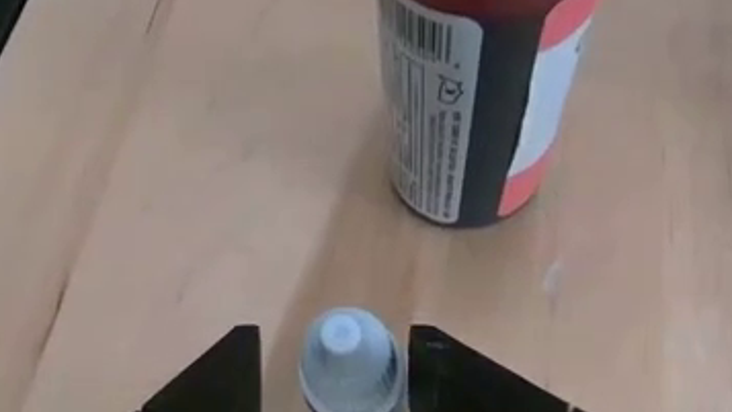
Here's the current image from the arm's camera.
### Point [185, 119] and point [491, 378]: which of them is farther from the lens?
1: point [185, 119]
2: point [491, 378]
1

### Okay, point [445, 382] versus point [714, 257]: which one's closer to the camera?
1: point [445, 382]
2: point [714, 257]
1

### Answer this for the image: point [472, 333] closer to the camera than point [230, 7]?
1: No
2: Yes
2

